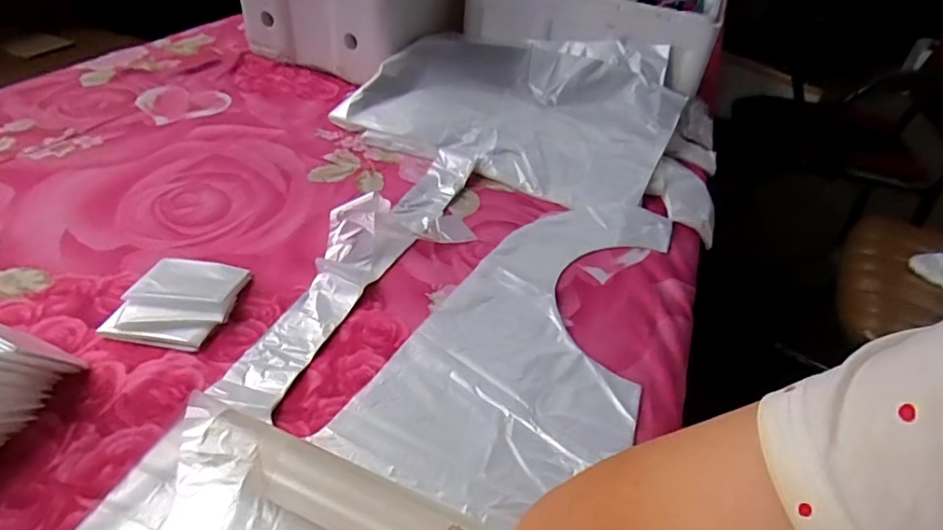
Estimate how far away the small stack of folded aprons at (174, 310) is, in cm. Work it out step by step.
Edges: (97, 332), (251, 274)
Physical span ≈ 14.3 cm
Apparent span = √((251 - 97)² + (332 - 274)²) = 165 px
Focal length ≈ 520 px
Distance from the camera = focal length × physical span / apparent span = 520 × 14.3 / 165 = 45.1 cm
